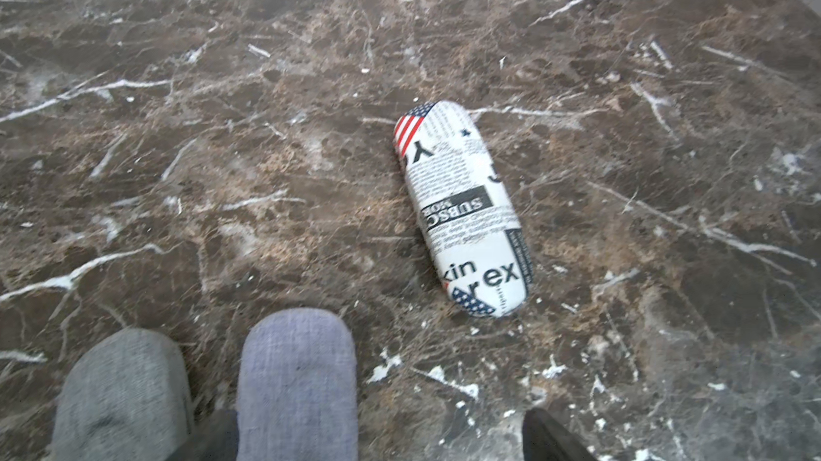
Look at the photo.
1. If the image were rotated a full 360 degrees, which side would the darker grey case at (115, 427) be on, left or right?
left
2. Would you need to add to the darker grey case at (115, 427)'s x-coordinate to reach the centre's x?
yes
